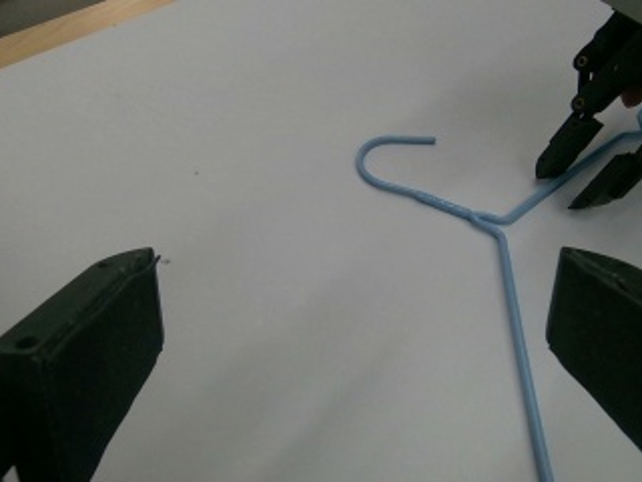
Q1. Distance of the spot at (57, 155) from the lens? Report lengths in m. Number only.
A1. 0.282

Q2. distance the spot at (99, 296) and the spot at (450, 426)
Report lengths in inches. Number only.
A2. 6.4

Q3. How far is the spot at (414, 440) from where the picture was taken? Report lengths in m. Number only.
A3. 0.183

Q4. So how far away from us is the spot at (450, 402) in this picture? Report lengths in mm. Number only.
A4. 193

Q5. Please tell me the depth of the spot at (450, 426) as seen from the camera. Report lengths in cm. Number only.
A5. 18.7

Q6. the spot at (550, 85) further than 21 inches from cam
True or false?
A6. False

